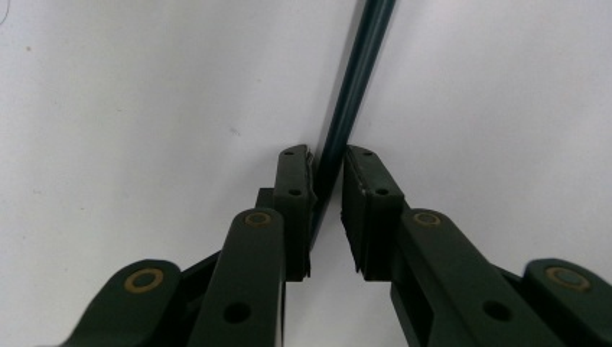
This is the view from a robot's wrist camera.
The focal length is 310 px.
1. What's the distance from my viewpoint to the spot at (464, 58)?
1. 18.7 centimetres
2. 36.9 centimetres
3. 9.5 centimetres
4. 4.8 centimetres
3. 9.5 centimetres
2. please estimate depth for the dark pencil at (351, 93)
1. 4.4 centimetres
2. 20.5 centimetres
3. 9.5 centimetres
3. 9.5 centimetres
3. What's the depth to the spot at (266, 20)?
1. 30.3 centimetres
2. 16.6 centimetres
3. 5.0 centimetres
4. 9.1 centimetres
4. 9.1 centimetres
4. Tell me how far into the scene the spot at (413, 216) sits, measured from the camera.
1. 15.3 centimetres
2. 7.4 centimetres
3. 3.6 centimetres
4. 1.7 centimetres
2. 7.4 centimetres
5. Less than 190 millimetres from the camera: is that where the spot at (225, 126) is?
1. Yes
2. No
1. Yes
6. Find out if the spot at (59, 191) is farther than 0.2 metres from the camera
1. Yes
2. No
2. No
